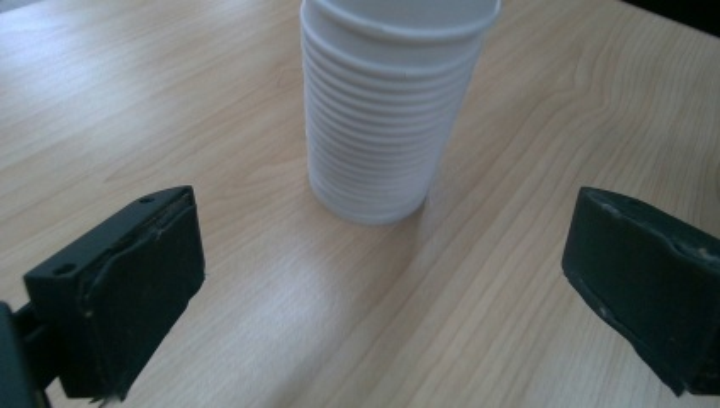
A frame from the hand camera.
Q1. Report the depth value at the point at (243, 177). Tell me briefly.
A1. Looks like 216 millimeters.

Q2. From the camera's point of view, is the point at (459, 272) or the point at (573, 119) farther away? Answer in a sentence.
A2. The farther one is the point at (573, 119).

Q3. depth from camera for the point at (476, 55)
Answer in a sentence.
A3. I'd estimate 142 millimeters.

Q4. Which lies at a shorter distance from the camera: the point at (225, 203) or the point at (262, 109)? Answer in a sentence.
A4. Pretty sure it's the point at (225, 203).

